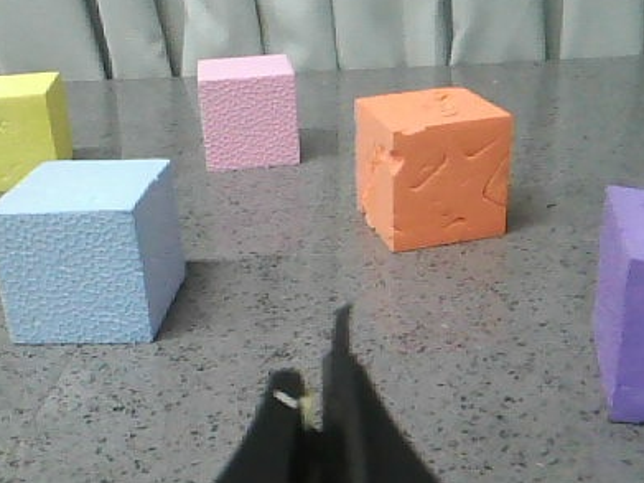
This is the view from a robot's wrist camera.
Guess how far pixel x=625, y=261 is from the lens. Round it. 0.25 metres
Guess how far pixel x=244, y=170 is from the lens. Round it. 0.51 metres
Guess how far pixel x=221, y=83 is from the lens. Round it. 0.49 metres
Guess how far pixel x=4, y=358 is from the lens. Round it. 0.32 metres
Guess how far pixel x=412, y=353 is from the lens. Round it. 0.31 metres
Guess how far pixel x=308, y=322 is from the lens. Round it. 0.34 metres
